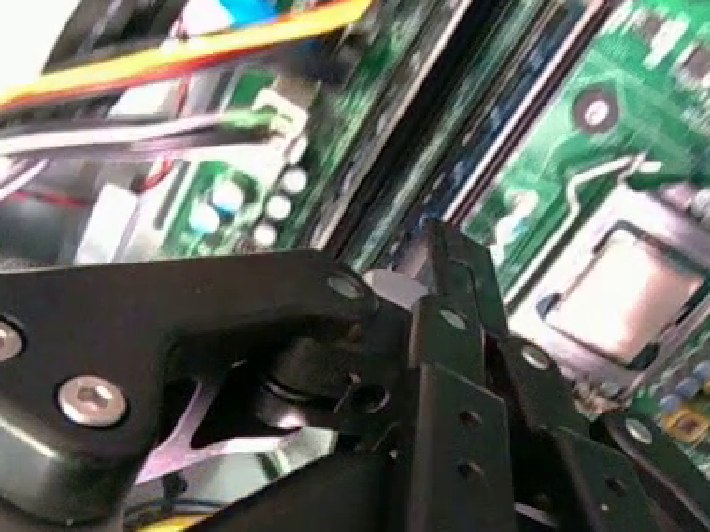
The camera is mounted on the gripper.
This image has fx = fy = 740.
3 cm: is the point at [90, 493] farther than that from the camera? (Y/N)
Y
What's the z-distance of the point at [232, 45] from the camera, in centimeters?
Maybe 13.9 cm.
Work out how far the point at [492, 305] is from the camera's viewpoint. (Unit: centimeters)
Close to 14.5 cm.
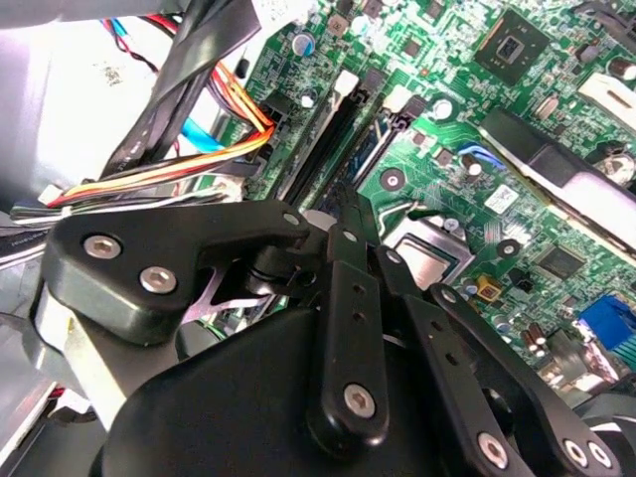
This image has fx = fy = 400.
15 cm: is the point at [66, 452] farther than that from the camera? (Y/N)
Y
What's the z-distance of the point at [230, 181] from the camera, in centimeters?
Maybe 17.0 cm.
Work out how far the point at [473, 246] is from the camera's viewpoint. (Unit: centimeters)
Close to 20.8 cm.
